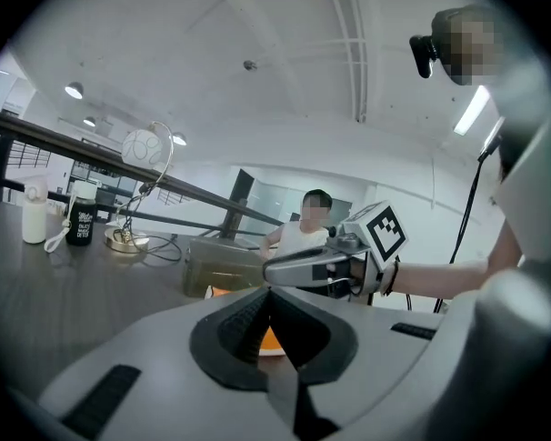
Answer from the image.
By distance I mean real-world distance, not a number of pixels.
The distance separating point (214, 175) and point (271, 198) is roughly 2.1 meters.
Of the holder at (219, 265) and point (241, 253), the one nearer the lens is the holder at (219, 265).
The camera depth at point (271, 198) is 4.9 meters.
